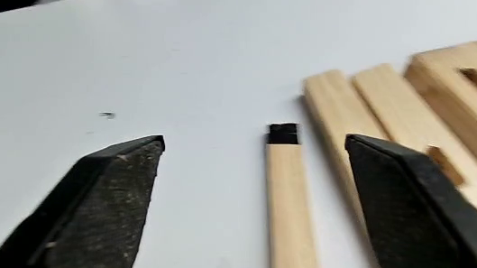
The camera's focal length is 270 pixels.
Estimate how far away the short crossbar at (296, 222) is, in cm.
16.0
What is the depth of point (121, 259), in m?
0.068
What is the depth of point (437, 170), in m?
0.065
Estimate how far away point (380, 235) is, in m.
0.073
